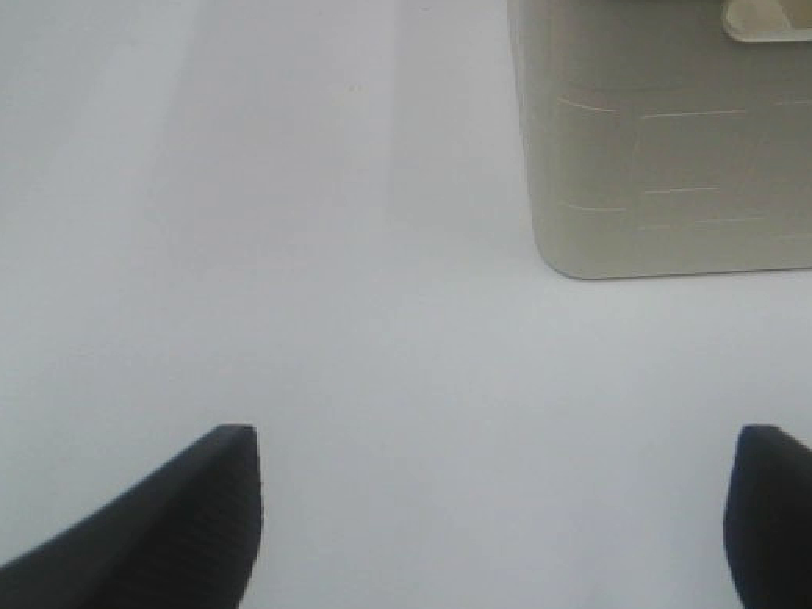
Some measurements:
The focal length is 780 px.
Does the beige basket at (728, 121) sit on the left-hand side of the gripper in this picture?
No.
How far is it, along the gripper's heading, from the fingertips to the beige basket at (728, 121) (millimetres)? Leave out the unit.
251
